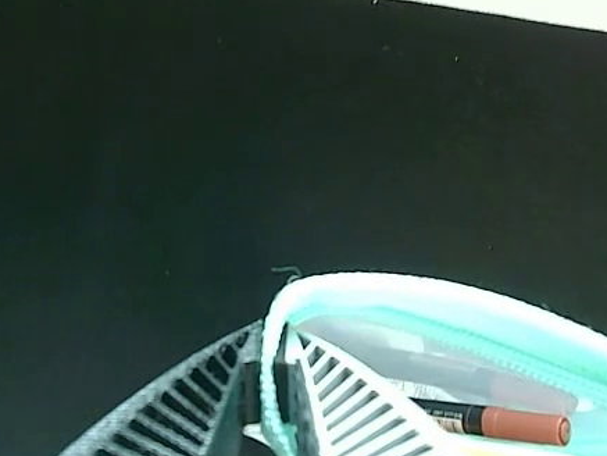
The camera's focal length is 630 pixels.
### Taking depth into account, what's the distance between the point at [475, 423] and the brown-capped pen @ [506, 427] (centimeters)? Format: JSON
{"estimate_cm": 0.8}

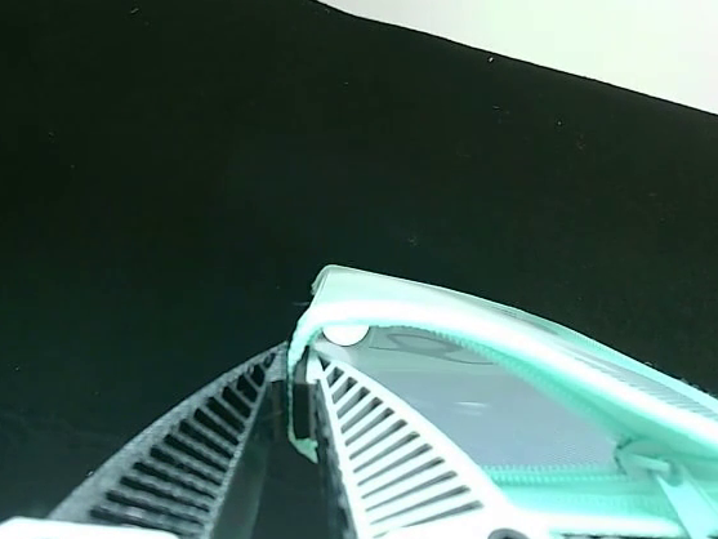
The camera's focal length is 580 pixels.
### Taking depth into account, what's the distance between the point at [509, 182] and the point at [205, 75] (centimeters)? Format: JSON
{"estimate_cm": 17.9}

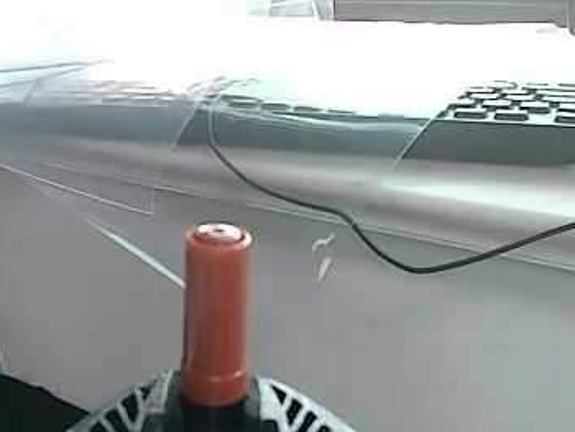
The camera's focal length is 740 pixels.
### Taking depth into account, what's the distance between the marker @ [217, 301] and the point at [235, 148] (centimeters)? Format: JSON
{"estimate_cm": 28.8}

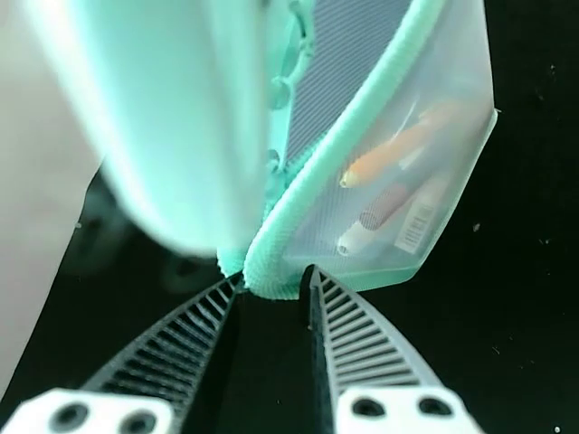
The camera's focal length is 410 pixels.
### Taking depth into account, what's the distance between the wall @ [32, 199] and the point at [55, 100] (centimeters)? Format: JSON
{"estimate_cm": 10.6}

